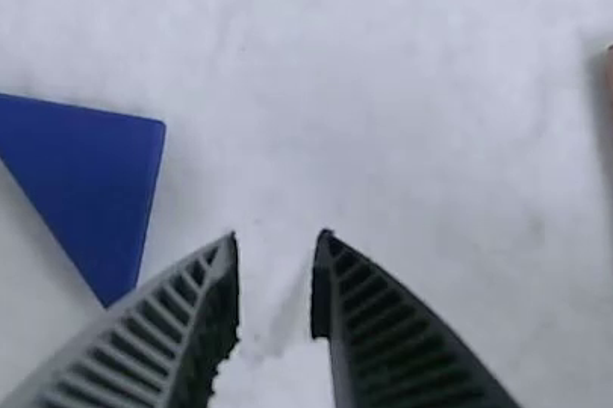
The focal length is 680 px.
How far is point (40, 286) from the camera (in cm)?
15.3
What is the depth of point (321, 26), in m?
0.159
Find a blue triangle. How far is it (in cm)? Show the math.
Pixel: (74, 176)
Edges: (29, 199), (148, 117)
Size in pixels = √((148 − 29)² + (199 − 117)²) = 145 px
True size ≈ 3.1 cm
Depth = focal length × true size ÷ size in pixels = 680 × 3.1 ÷ 145 = 14.5 cm
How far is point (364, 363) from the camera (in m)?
0.093
